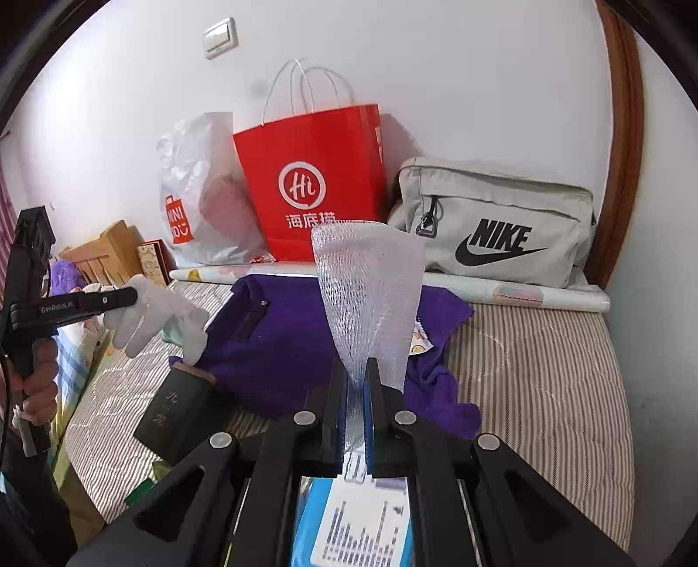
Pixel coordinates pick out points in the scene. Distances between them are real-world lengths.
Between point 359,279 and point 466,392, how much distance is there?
0.231 m

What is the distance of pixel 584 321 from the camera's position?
310 millimetres

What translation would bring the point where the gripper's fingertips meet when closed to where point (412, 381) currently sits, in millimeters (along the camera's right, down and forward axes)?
(63, 58, 157)

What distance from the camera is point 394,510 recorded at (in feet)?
0.494

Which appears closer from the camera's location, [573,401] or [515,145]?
[573,401]

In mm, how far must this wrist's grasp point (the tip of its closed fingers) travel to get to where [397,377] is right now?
24

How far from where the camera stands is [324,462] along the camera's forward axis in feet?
0.204

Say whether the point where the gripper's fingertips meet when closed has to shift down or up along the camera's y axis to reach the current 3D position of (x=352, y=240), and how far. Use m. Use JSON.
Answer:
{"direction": "up", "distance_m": 0.063}

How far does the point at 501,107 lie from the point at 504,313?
359mm

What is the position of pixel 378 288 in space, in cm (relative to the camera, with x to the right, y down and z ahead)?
(1.1, -0.4, 12.7)

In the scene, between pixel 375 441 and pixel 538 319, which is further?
pixel 538 319

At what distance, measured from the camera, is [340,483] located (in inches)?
6.82

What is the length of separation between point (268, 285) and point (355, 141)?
27.1 cm

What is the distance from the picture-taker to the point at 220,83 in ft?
1.279

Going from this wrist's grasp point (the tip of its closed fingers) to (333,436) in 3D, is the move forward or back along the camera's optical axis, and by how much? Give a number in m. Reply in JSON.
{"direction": "back", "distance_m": 0.059}

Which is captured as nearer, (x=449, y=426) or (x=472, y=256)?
(x=449, y=426)

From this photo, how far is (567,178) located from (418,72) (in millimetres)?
345

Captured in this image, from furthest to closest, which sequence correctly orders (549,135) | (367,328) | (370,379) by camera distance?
(549,135)
(367,328)
(370,379)

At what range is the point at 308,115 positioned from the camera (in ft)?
1.084

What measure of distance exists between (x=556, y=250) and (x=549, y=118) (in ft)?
0.850

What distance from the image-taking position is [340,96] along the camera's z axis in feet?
1.280

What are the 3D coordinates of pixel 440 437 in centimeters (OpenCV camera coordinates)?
(2.4, 3.9, 6.5)

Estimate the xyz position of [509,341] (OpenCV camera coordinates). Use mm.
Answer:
(210, 60, 319)

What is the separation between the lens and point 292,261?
1.712 ft

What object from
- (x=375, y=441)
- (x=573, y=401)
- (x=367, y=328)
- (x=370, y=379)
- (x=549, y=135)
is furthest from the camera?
(x=549, y=135)

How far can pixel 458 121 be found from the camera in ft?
1.229

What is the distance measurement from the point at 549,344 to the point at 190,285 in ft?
2.255
